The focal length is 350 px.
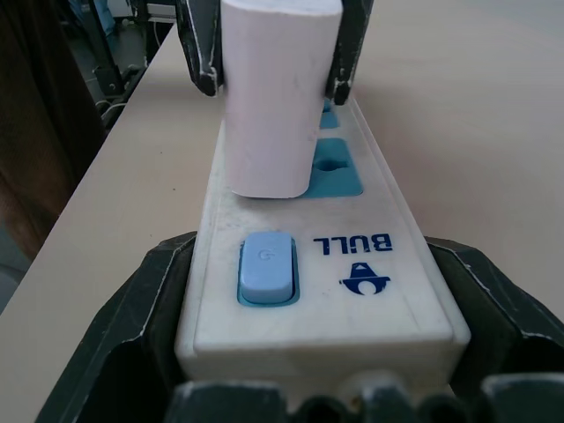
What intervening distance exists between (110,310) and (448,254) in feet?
0.234

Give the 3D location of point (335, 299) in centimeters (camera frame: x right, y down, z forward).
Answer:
(1.2, 1.8, 7.1)

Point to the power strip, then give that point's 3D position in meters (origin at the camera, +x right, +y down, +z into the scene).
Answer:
(397, 291), at (0.025, 0.016, 0.071)

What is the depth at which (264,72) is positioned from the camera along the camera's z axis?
71mm

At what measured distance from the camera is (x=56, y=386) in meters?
0.055

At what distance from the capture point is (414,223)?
86 millimetres

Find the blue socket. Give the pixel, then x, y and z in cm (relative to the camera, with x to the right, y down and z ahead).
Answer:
[337, 167], at (1.8, -1.3, 10.6)

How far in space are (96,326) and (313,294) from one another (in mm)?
41

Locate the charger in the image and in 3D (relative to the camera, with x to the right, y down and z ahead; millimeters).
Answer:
(272, 97), at (-1, -24, 74)

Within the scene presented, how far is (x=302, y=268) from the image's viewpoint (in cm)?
7.7

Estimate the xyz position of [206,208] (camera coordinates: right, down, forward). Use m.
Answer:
(-0.019, -0.001, 0.093)

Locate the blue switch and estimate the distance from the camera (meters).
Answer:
(267, 268), 0.072 meters

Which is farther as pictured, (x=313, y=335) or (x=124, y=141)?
(x=124, y=141)

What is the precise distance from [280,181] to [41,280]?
4.04 inches

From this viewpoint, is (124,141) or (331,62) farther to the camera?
(124,141)

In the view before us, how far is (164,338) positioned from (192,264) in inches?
0.78

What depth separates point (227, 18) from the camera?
0.221ft

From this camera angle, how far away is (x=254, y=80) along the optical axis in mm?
72

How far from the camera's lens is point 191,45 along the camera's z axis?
7.7cm

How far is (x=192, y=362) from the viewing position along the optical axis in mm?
64
